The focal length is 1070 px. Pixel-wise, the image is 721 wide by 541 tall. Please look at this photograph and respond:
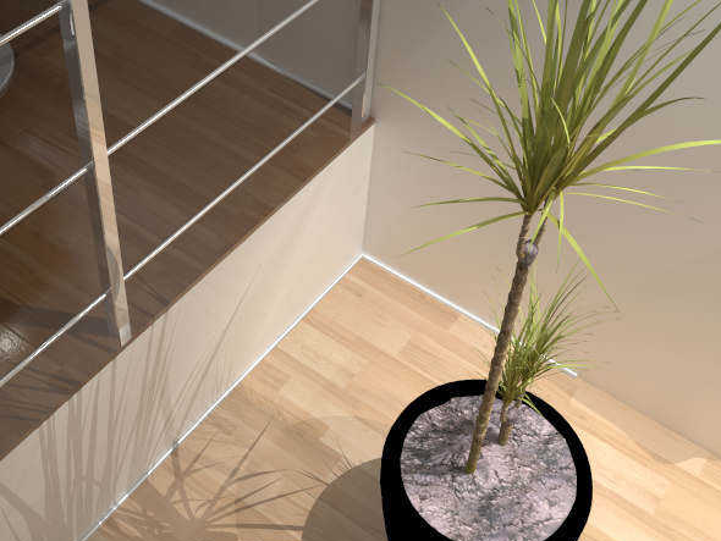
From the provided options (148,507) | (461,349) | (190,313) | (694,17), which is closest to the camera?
(694,17)

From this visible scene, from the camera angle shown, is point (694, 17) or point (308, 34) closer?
point (694, 17)

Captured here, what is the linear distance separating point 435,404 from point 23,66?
121 centimetres

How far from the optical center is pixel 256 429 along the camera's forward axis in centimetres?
235

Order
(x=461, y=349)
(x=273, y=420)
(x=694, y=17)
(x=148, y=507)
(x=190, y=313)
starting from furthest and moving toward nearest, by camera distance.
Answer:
(x=461, y=349) → (x=273, y=420) → (x=148, y=507) → (x=190, y=313) → (x=694, y=17)

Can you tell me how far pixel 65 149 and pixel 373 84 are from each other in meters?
0.67

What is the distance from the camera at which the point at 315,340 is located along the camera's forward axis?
2.52 m

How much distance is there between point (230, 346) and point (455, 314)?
586mm

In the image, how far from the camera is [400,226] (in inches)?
100

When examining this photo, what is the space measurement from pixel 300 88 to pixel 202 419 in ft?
2.51

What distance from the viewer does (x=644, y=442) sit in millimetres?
2400

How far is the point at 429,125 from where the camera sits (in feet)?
7.47

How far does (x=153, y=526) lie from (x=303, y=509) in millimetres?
303

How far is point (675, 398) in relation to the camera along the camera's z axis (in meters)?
2.35

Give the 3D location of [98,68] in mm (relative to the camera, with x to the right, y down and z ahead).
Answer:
(-601, -462, 2415)

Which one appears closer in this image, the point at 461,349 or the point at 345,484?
the point at 345,484

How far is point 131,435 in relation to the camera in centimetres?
212

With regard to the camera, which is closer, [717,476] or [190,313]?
[190,313]

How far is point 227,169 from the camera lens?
87.7 inches

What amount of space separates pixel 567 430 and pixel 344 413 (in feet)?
1.88

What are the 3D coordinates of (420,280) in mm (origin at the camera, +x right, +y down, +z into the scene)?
(148, 22, 2631)

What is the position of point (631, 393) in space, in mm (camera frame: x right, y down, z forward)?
(604, 272, 2429)

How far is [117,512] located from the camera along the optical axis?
2.21 meters
